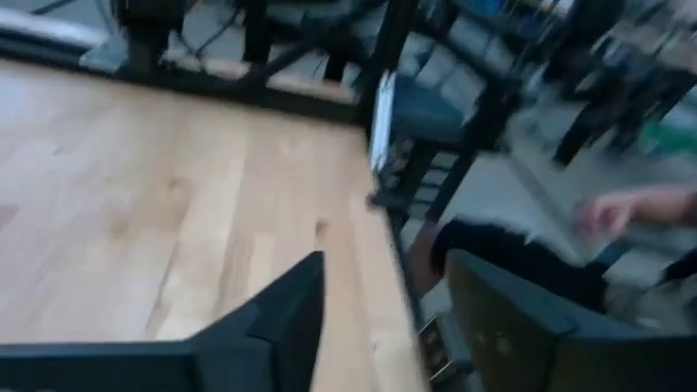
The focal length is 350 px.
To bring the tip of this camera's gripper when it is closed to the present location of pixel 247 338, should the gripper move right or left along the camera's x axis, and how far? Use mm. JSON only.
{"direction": "left", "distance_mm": 27}

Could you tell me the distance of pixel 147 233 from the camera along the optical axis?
0.344m

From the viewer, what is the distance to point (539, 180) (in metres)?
2.525

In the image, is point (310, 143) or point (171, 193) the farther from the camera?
point (310, 143)

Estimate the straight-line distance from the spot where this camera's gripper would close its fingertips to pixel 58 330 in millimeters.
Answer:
282

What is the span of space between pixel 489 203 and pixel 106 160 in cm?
200.7

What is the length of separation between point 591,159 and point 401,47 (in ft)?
11.048

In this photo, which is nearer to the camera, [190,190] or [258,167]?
[190,190]

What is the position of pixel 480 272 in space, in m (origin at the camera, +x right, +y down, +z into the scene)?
(0.032, 0.018, 0.087)

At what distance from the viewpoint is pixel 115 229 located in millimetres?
337

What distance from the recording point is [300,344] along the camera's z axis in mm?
75

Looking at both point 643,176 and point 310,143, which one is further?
point 643,176

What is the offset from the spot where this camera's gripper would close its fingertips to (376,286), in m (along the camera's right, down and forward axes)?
(0.016, 0.073, 0.264)

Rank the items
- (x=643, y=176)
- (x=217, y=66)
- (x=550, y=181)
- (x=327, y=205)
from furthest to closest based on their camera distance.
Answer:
(x=643, y=176)
(x=550, y=181)
(x=217, y=66)
(x=327, y=205)

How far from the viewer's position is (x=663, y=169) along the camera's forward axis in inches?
133.92

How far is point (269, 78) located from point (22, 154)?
340 mm

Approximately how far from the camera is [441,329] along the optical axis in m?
0.290

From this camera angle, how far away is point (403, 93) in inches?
27.57

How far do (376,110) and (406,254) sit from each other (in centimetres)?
26.2

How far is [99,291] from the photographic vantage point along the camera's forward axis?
11.33 inches

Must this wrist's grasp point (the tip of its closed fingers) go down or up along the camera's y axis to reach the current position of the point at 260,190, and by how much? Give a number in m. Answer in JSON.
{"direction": "up", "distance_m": 0.031}

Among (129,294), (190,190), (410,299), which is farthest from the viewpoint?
(190,190)

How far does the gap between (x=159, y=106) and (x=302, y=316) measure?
54.4 cm

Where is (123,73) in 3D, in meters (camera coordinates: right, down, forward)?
(-0.348, -0.193, 0.533)

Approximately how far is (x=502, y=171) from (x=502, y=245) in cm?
186.0

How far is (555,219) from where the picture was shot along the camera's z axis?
7.115ft

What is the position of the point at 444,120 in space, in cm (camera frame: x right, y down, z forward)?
(18.6, -15.8, 70.1)
